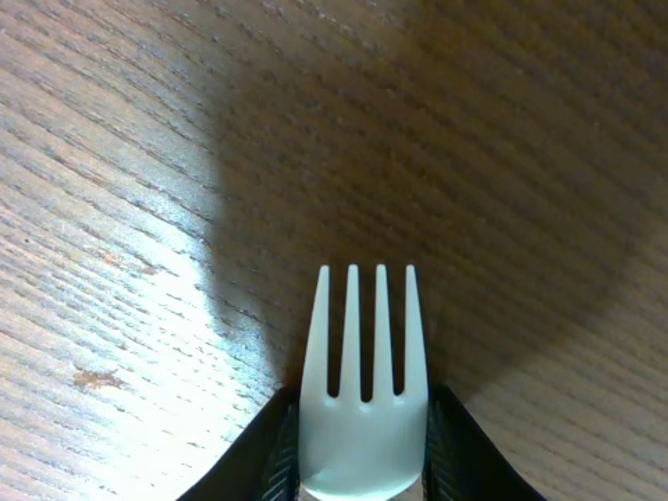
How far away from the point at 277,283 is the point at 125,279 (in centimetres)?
2.9

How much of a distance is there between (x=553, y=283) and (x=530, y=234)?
1.1 centimetres

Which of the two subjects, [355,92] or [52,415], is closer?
[355,92]

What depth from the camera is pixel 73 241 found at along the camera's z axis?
8.3 cm

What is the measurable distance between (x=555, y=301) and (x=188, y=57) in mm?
77

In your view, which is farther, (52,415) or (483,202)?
(52,415)

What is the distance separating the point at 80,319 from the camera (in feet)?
0.295

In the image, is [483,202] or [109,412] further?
[109,412]

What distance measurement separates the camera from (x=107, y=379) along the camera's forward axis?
9.6 cm

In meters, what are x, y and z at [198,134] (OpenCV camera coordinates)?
(-0.022, -0.019, 0.075)

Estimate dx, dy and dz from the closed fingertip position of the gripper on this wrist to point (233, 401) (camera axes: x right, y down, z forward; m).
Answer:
(-0.024, -0.002, 0.001)

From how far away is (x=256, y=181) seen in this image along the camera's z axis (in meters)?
0.077

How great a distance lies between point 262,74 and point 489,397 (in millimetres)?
77

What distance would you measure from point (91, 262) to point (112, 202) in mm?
13

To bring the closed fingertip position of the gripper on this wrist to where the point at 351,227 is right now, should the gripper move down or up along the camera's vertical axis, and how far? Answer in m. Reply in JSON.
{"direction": "up", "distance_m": 0.038}

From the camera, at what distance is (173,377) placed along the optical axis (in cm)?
9.5

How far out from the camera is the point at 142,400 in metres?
0.098

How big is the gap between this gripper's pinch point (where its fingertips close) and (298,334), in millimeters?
21

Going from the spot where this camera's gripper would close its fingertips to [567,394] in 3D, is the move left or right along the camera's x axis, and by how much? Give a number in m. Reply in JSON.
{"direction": "right", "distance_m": 0.047}

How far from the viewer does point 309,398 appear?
0.288 ft

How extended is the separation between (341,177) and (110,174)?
0.129 feet

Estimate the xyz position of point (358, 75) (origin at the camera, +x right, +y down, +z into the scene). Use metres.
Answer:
(0.004, -0.027, 0.070)

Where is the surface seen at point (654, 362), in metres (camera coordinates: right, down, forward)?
(0.066, 0.023, 0.089)

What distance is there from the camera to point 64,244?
0.084 metres

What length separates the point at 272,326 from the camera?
8.9 cm
